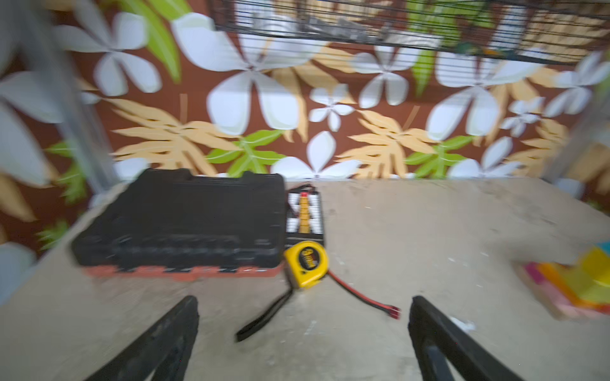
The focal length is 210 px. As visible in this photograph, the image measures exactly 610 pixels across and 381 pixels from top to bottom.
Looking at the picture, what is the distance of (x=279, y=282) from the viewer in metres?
0.307

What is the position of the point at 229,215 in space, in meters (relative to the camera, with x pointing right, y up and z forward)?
(-0.112, -0.039, 0.323)

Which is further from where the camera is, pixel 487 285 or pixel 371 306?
pixel 487 285

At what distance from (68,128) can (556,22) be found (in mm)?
929

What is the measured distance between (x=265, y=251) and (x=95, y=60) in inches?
17.24

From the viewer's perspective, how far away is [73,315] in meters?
0.254

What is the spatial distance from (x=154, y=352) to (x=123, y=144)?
53.4cm

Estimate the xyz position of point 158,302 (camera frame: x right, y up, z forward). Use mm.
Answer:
(-186, -137, 273)

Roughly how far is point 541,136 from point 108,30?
1017 mm

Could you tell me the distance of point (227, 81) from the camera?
0.419 metres

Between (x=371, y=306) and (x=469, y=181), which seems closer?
(x=371, y=306)

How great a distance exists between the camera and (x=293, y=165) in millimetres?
540

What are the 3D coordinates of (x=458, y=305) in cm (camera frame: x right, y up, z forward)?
(21.9, -15.6, 30.2)

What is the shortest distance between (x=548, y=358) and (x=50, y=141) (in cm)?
78.9

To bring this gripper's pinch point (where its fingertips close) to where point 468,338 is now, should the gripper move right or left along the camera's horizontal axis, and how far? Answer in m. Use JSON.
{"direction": "right", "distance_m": 0.054}

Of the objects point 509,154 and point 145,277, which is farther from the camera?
point 509,154

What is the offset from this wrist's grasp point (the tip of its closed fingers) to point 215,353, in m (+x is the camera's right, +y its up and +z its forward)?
(-0.097, -0.121, 0.142)

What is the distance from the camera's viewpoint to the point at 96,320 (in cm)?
25.2

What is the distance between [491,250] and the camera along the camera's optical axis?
15.27 inches

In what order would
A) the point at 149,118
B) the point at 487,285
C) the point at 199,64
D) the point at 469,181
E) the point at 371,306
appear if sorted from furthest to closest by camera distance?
the point at 469,181 → the point at 149,118 → the point at 199,64 → the point at 487,285 → the point at 371,306

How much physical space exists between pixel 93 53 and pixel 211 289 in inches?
16.88

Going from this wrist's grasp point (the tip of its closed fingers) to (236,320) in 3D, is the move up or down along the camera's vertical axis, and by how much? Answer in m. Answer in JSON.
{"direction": "down", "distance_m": 0.102}

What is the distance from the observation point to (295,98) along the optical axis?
45.3cm

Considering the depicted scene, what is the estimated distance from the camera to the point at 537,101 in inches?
20.82

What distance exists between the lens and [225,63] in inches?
15.85

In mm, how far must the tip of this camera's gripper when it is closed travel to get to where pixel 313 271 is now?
211

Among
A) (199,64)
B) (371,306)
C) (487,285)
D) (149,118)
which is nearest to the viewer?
(371,306)
